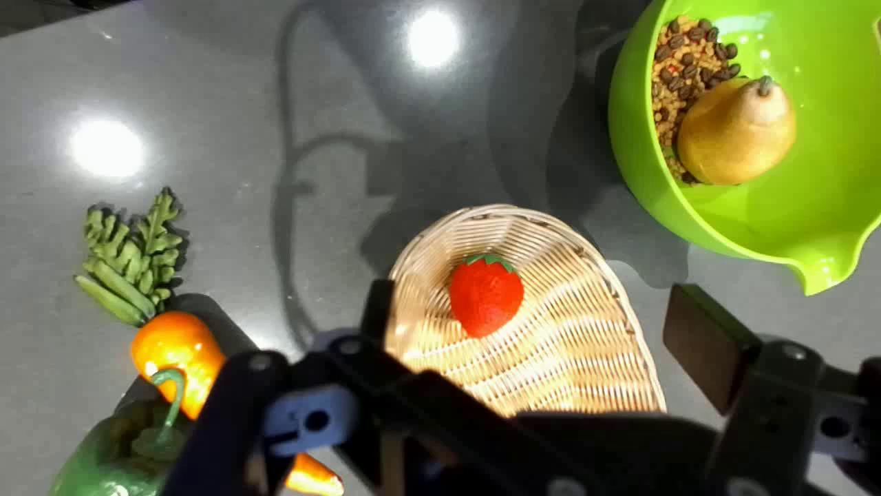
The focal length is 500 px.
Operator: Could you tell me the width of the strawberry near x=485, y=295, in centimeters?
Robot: 4.6 centimeters.
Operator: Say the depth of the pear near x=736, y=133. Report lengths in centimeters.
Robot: 30.0 centimeters.
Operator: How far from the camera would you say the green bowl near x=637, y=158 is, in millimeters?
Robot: 286 millimeters.
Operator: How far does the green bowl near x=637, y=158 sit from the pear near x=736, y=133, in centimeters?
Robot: 6.9 centimeters.
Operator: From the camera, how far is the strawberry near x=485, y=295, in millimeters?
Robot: 293 millimeters.
